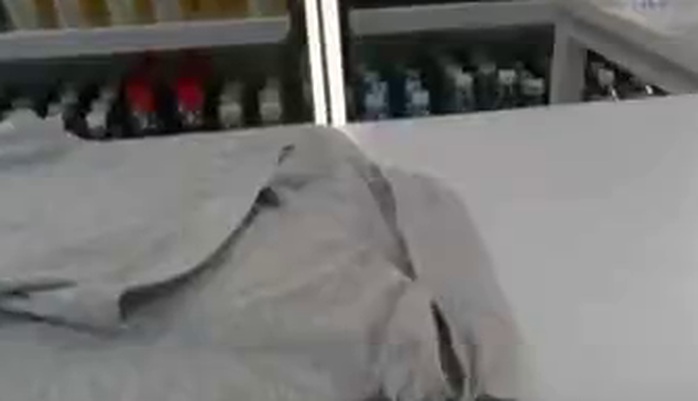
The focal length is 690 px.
Can you tell how far the point at x=408, y=55 is from the camera? Give it in cm.
Answer:
124.7cm.
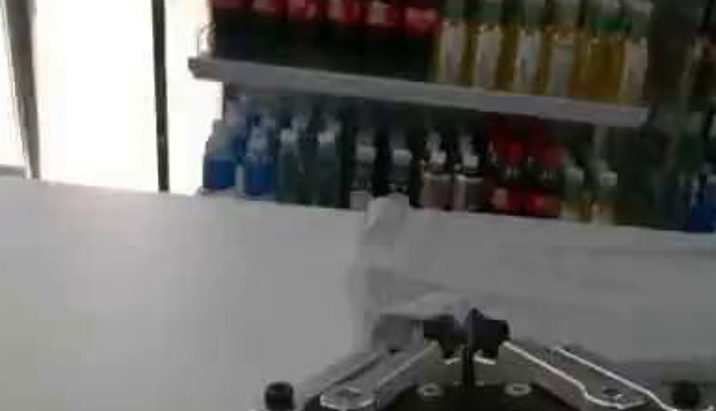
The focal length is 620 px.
Can you tell how far the point at x=296, y=134 is from the camera? Give it in cm.
Answer:
121.9cm.
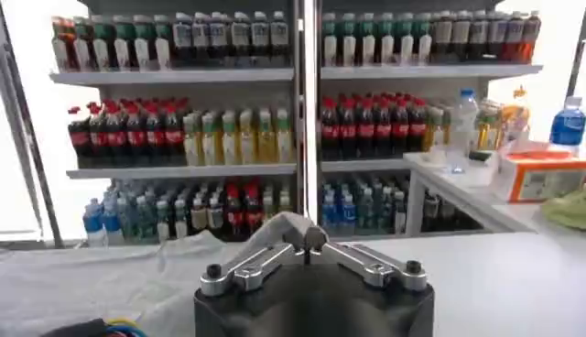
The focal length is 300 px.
Can you tell how far the point at x=452, y=266 is from the camera? Give it in cm.
Answer:
40.8cm.
